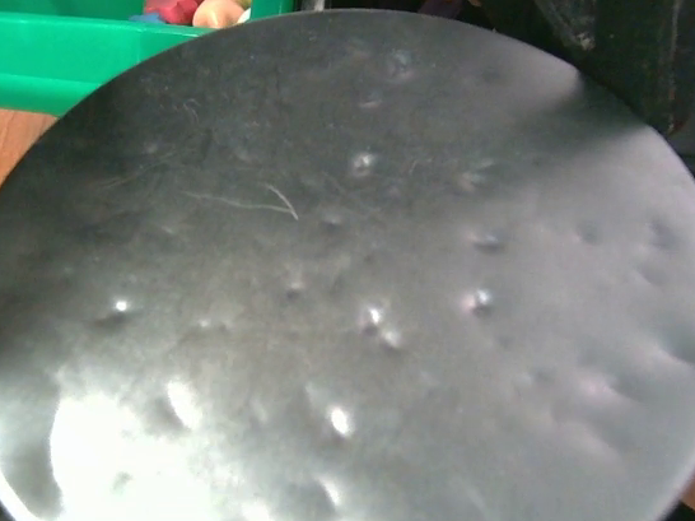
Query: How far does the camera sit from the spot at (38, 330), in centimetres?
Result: Close to 4.7 cm.
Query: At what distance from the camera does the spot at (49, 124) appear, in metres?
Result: That's 0.190 m.
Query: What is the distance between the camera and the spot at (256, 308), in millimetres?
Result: I'd say 48 mm.
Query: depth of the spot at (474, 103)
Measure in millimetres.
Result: The depth is 63 mm.
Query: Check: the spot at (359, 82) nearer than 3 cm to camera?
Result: no
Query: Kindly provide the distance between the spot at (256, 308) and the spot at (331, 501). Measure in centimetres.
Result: Somewhere around 1.9 cm.
